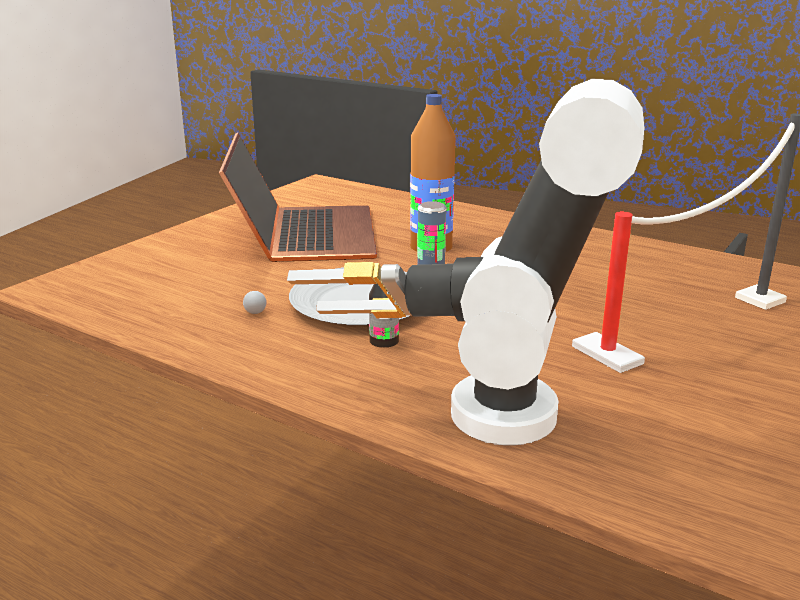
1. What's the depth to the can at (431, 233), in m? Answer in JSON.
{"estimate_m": 1.55}
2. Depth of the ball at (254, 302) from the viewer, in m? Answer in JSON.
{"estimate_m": 1.40}
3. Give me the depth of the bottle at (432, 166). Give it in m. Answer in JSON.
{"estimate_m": 1.62}
